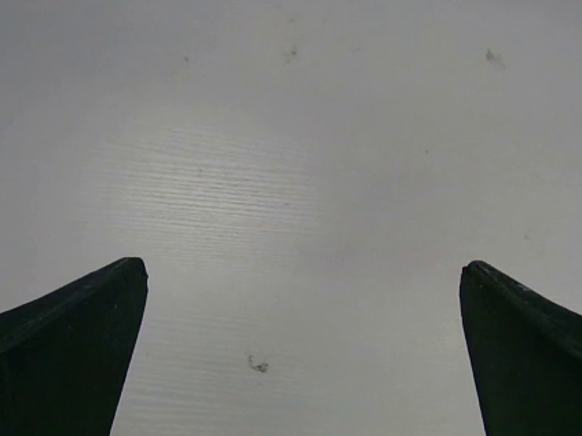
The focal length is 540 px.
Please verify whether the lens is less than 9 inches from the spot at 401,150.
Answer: No.
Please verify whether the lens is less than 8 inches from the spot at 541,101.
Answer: No.
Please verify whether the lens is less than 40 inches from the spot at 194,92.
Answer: Yes.
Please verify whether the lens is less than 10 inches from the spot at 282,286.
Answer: No.
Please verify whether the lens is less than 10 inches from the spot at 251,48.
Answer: No.
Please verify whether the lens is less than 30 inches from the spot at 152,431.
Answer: Yes.
